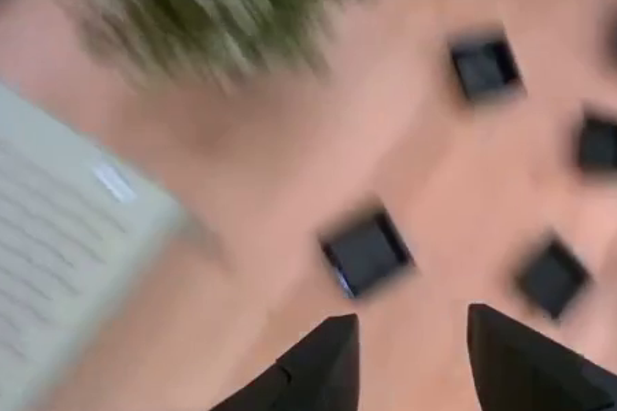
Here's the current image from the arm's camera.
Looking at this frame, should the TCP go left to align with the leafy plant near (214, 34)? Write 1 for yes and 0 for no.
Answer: 1
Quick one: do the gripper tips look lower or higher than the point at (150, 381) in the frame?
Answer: The gripper tips are higher in the frame.
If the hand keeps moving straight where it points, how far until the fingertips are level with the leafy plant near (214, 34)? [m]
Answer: 0.153m.
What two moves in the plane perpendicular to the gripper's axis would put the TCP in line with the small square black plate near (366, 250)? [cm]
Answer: You'd move 1.2cm to the left and 7.6cm down.
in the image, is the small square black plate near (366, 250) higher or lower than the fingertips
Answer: The small square black plate near (366, 250) is higher in the image.
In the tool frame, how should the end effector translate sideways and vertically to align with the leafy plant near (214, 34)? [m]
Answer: Go 0.090m to the left and 0.079m up.
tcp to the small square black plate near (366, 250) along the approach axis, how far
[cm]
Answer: Approximately 24.6cm.
